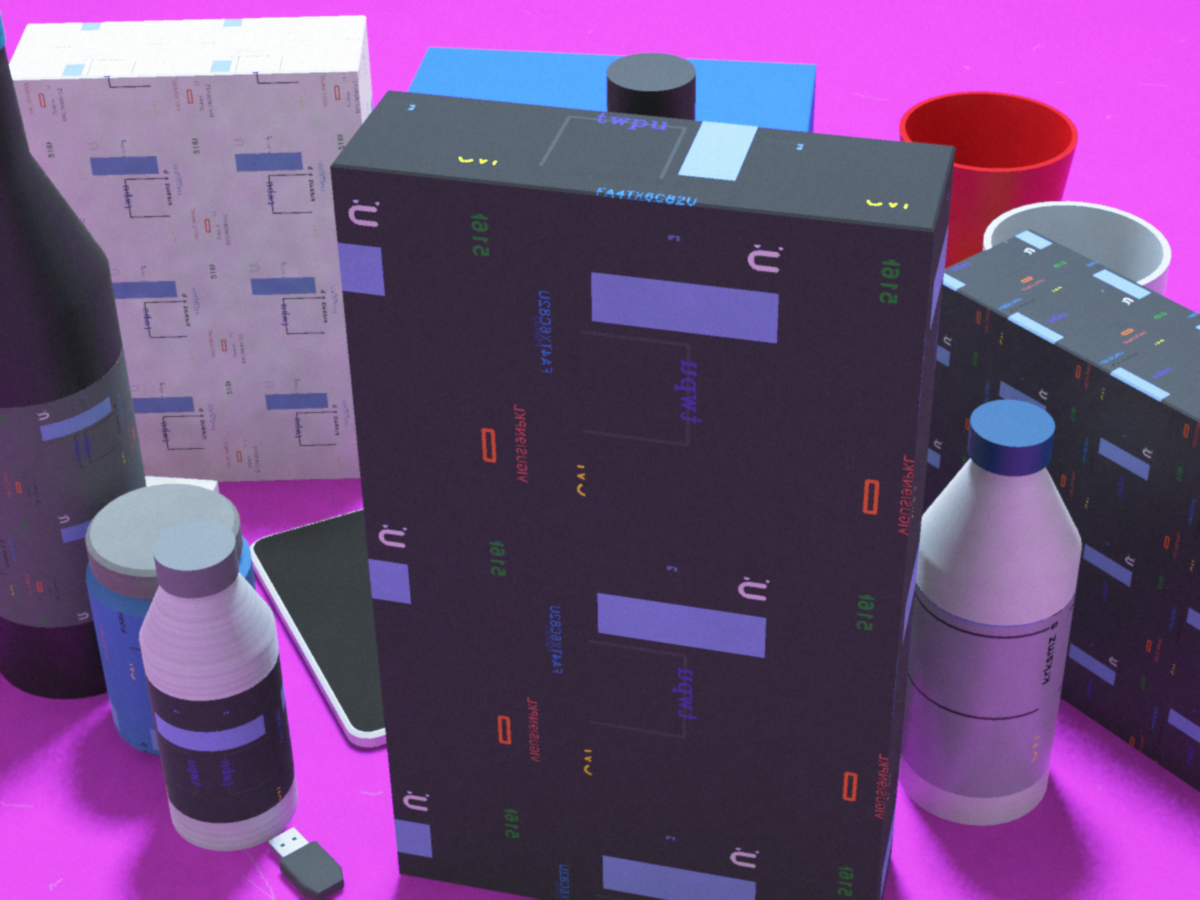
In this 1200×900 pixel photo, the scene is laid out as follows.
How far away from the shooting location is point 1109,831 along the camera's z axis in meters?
0.840

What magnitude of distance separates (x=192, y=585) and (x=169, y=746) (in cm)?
7.7

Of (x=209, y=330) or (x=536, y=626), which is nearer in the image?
(x=536, y=626)

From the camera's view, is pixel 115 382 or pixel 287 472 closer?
pixel 115 382

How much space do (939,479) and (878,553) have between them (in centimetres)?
23.8

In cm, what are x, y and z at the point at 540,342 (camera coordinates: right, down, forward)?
(-1.9, -3.4, 66.8)

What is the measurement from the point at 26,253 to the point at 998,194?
0.495 meters

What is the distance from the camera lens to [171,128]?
93.0 centimetres

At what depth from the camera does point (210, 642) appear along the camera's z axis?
784 millimetres

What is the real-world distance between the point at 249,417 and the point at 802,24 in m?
0.610

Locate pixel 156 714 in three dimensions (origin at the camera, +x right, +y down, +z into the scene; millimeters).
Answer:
(-168, 100, 811)

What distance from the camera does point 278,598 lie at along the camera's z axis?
3.128 feet

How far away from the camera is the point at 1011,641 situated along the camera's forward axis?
0.789 meters

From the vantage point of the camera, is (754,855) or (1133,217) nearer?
(754,855)

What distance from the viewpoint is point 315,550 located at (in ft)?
3.219

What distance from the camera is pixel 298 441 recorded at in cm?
102.7

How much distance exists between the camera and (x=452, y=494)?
2.334 feet
